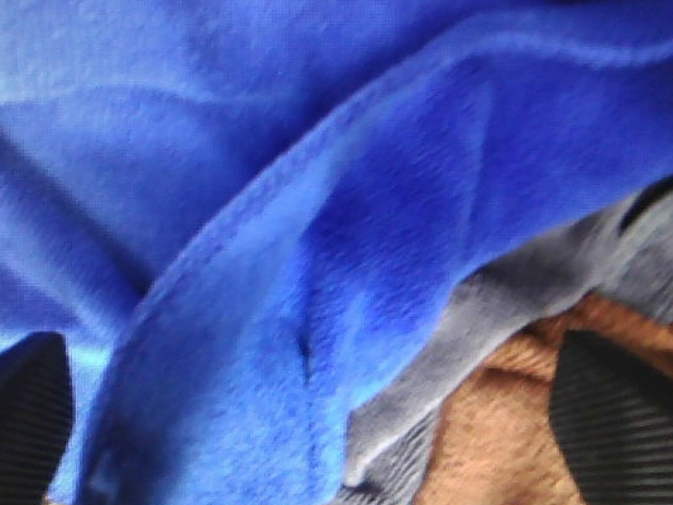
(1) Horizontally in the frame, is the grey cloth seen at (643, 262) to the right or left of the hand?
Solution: right
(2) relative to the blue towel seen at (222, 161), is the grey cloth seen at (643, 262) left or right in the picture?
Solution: right
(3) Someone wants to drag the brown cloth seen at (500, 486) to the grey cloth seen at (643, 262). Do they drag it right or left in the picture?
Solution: right
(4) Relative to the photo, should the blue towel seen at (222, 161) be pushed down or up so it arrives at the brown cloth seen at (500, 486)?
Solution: down
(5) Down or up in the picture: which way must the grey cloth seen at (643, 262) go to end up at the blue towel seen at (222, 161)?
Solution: up
